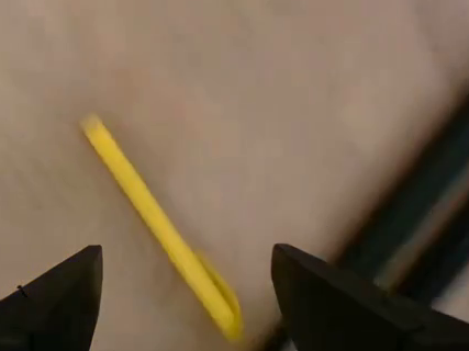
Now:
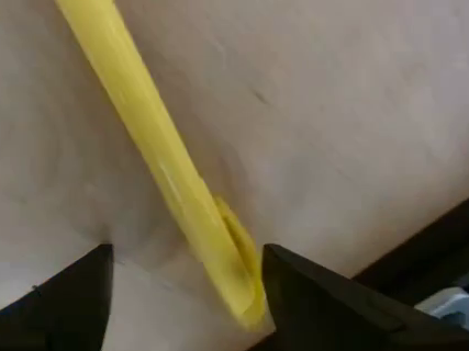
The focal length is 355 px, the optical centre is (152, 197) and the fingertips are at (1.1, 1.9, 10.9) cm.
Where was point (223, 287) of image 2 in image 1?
[213, 310]
